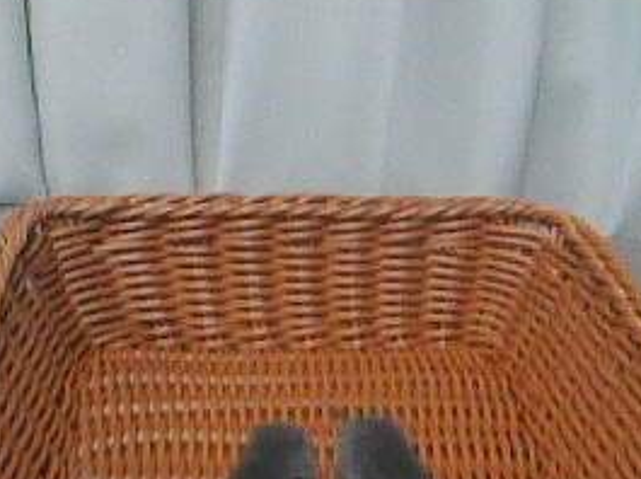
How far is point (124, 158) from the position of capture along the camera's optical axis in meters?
0.644

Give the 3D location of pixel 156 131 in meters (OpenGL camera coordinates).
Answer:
(-0.088, 0.058, -0.637)

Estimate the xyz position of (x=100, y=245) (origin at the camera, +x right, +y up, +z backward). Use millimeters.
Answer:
(-91, -2, -491)

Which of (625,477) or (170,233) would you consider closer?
(625,477)

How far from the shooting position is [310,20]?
61.4 cm

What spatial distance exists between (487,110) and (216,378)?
0.813 feet

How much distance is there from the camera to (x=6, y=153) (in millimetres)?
638

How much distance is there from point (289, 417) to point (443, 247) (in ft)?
0.346

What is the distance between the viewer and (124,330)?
0.495 m

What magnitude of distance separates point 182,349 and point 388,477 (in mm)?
405

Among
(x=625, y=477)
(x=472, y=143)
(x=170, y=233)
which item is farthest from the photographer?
(x=472, y=143)

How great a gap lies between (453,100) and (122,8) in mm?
180

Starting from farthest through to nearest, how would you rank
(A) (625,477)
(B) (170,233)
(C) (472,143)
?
(C) (472,143) > (B) (170,233) > (A) (625,477)

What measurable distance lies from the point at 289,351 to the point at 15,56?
9.16 inches

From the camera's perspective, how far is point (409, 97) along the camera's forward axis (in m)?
0.633

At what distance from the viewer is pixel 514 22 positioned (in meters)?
0.623

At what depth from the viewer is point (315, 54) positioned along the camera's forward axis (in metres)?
0.622

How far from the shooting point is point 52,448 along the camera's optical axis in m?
0.409

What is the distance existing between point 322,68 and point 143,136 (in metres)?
0.103

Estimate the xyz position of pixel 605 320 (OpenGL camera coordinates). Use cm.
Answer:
(10.4, -3.0, -43.5)

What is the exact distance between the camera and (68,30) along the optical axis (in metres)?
0.606

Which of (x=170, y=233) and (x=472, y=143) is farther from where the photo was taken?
(x=472, y=143)
